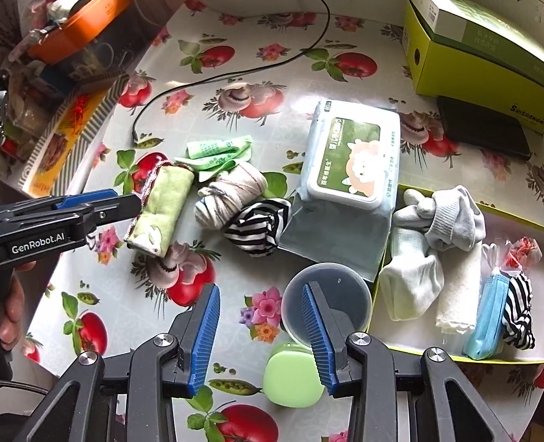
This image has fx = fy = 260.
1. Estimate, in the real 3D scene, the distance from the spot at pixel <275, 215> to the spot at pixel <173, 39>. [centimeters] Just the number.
43
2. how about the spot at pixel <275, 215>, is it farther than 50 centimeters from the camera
No.
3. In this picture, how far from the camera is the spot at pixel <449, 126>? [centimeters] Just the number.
27
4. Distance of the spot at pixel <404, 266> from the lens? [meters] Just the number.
0.19
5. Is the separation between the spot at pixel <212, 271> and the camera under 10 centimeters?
No.
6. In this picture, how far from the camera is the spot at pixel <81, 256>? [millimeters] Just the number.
325
